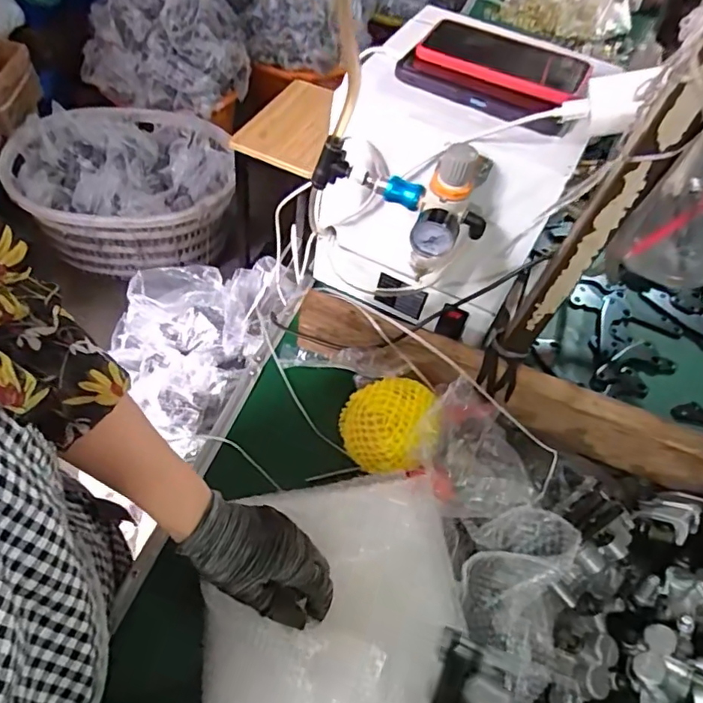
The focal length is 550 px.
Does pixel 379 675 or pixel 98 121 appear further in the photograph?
pixel 98 121

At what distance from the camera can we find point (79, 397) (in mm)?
362

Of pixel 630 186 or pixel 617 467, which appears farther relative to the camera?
pixel 617 467

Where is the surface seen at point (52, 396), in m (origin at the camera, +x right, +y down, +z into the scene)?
(-0.201, 0.030, 0.354)

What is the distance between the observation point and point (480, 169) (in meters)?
0.528

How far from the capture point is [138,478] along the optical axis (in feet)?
1.278

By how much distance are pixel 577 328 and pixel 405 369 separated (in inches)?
12.07

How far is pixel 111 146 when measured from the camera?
60.82 inches

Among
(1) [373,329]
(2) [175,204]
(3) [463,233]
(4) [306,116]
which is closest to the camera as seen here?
(3) [463,233]

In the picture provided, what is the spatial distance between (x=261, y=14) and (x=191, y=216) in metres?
0.811

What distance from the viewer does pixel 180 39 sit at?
160.6 centimetres

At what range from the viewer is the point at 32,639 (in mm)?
275

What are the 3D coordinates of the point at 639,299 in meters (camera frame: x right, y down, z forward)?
(0.403, -0.071, 0.829)

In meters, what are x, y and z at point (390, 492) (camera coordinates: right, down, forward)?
(0.035, 0.133, 0.517)

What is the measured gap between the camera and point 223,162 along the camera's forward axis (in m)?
1.563

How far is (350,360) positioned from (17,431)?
0.399 meters

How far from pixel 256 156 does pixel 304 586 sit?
43.45 inches

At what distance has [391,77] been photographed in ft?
1.861

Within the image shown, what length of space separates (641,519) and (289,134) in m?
1.127

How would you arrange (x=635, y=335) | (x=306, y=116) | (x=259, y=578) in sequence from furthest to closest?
(x=306, y=116) > (x=635, y=335) > (x=259, y=578)

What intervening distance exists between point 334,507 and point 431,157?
340 mm

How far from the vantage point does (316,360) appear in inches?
25.62

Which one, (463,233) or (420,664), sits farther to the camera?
(463,233)
